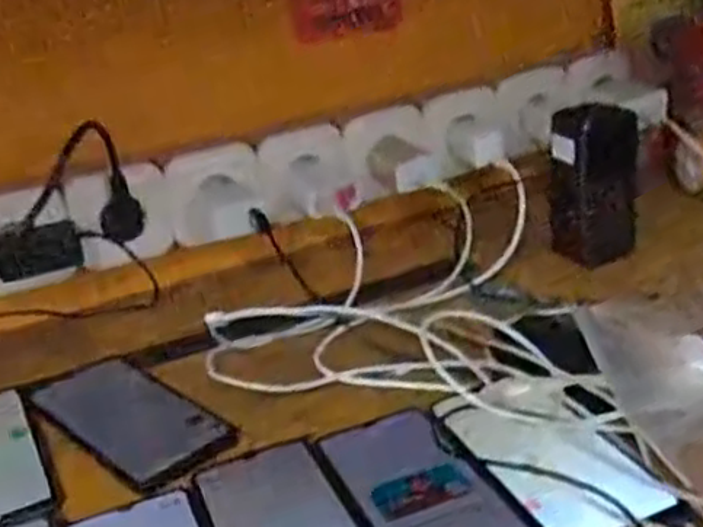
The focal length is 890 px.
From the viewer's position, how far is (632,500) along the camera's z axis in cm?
44.2

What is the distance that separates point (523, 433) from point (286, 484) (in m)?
0.139

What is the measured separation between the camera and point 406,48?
0.869 meters

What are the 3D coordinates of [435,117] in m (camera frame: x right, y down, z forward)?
(0.078, -0.136, 0.830)

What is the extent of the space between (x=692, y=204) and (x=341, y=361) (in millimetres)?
446

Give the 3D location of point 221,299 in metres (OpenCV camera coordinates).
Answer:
(-0.117, 0.032, 0.799)

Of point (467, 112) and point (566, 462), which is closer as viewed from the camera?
point (566, 462)

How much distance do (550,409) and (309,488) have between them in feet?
0.484

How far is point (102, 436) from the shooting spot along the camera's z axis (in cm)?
58.1

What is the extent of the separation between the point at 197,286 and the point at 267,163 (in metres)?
0.132

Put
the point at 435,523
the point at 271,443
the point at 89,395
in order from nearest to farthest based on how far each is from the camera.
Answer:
the point at 435,523
the point at 271,443
the point at 89,395

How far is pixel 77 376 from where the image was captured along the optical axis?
0.659 meters

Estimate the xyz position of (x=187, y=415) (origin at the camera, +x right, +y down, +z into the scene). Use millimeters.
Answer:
(-111, 102, 595)

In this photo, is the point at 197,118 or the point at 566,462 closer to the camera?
the point at 566,462

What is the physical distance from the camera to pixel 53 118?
2.561ft

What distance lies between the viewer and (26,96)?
0.757 meters

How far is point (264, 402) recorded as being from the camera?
0.609 meters

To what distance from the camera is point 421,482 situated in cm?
50.0

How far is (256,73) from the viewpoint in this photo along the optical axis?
2.716ft

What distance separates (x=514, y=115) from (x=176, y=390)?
420 millimetres

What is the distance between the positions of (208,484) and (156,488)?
0.032 m

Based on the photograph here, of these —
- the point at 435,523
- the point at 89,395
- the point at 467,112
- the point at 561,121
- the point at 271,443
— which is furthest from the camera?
the point at 467,112

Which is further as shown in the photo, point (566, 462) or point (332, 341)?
point (332, 341)
